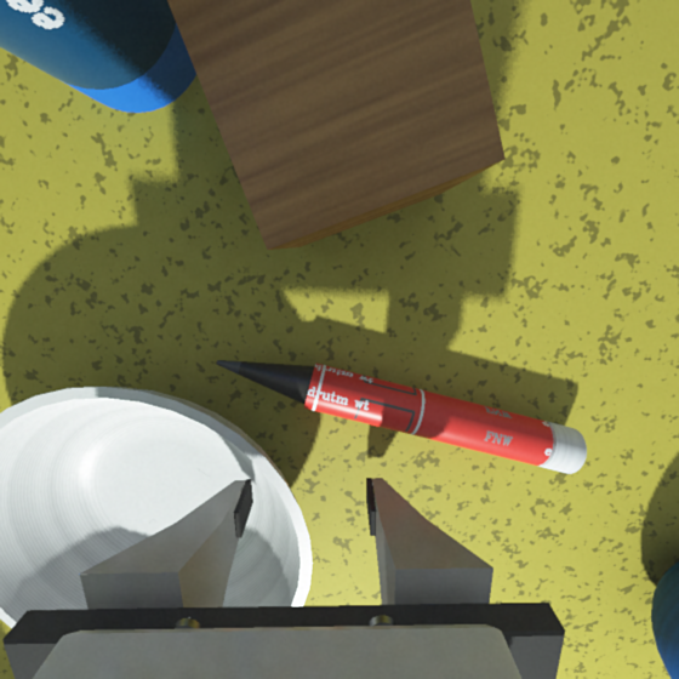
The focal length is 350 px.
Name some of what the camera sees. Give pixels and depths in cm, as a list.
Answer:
- block [342, 104]: 5.6 cm
- marker [421, 414]: 10.1 cm
- bowl [130, 491]: 12.2 cm

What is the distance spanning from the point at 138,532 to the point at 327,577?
71mm

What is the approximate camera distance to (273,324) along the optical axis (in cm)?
10.9

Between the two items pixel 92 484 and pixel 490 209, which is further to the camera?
pixel 92 484

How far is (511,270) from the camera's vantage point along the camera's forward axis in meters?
0.103

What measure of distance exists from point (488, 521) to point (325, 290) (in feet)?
0.330

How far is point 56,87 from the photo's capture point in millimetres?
94

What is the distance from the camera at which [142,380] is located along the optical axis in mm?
116

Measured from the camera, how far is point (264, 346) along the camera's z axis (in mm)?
111

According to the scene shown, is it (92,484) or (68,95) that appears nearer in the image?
(68,95)

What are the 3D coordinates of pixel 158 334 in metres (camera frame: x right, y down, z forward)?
(-0.057, -0.002, 0.111)

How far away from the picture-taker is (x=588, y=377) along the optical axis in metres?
0.111

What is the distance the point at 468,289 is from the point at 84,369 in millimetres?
124

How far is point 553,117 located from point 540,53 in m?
0.015

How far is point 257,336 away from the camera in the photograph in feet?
0.363

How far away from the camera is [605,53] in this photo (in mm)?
89

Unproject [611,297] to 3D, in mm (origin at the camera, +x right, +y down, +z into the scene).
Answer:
(80, -12, 104)
